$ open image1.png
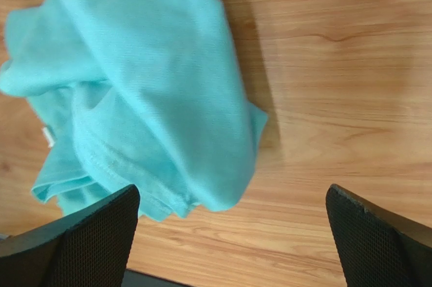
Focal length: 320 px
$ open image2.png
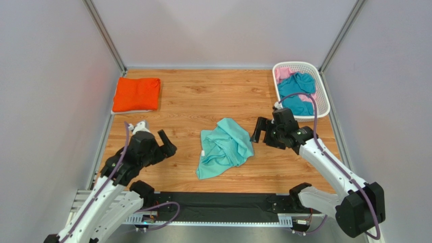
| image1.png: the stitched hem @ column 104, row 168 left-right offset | Left by 96 mm. |
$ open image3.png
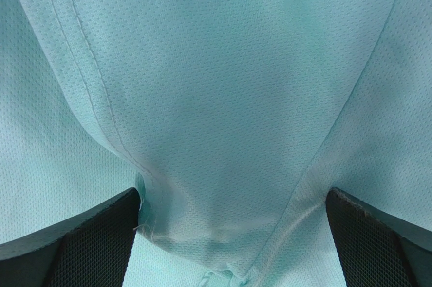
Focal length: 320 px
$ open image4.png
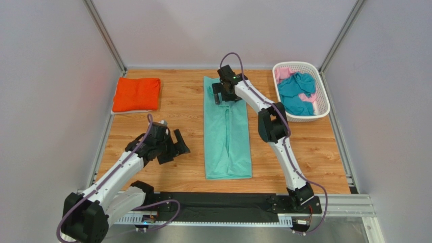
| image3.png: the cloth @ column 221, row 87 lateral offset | Left by 5 mm. |
